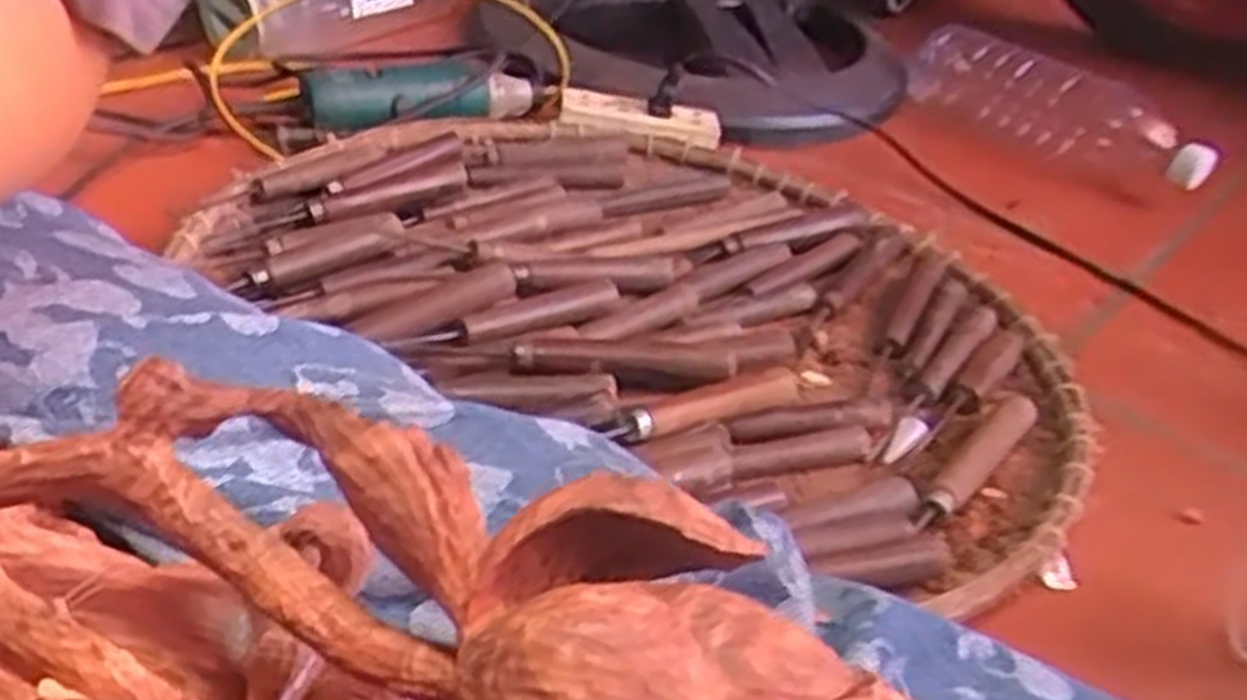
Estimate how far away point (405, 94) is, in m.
0.850
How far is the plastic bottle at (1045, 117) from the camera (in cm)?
96.8
